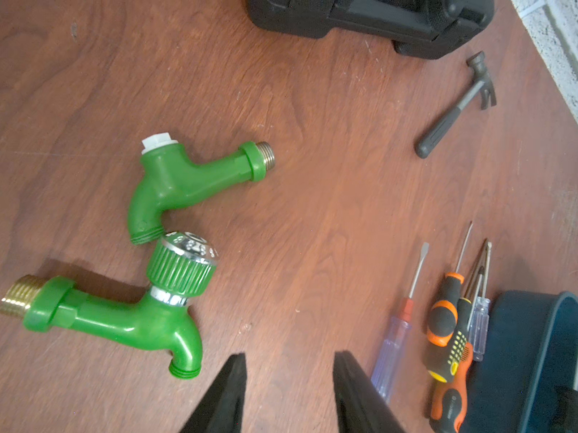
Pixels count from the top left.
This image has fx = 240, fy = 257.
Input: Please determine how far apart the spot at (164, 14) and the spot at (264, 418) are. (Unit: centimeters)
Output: Around 29.9 centimeters.
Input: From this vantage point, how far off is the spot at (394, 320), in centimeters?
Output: That's 26.1 centimeters.
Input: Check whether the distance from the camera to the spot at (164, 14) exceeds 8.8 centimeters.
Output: yes
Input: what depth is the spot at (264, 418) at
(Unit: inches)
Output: Around 7.9 inches.
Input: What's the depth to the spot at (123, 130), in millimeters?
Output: Roughly 162 millimeters from the viewpoint.
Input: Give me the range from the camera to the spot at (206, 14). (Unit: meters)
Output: Roughly 0.184 meters.
